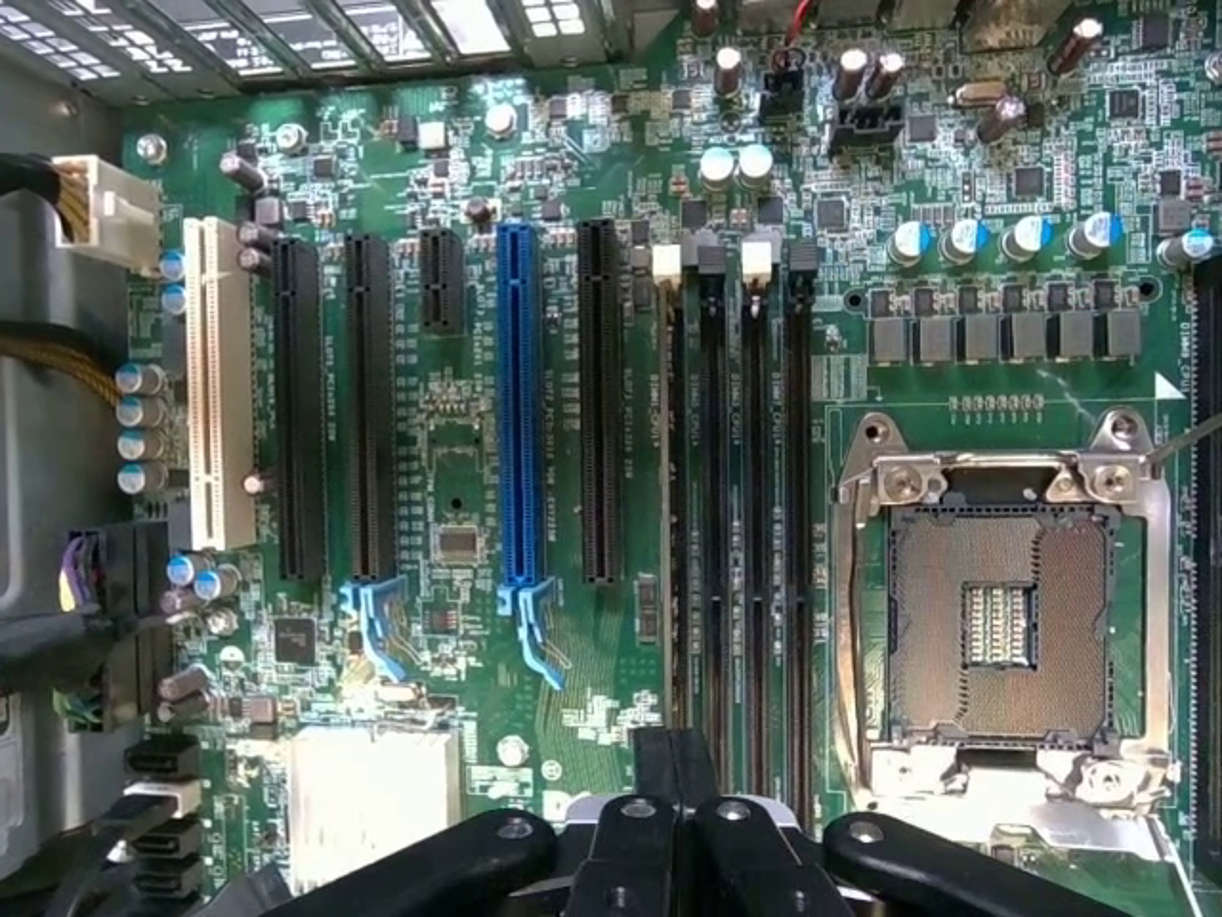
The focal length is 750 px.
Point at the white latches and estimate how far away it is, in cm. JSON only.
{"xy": [667, 262], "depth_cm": 17.3}
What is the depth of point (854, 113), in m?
0.175
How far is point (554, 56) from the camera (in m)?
0.190
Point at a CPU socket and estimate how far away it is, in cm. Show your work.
Pixel: (1003, 621)
Edges: (997, 742), (1003, 507)
Apparent size = √((1003 − 997)² + (742 − 507)²) = 235 px
Real size ≈ 5.8 cm
Depth = focal length × real size ÷ apparent size = 750 × 5.8 ÷ 235 = 18.5 cm
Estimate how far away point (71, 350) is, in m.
0.195
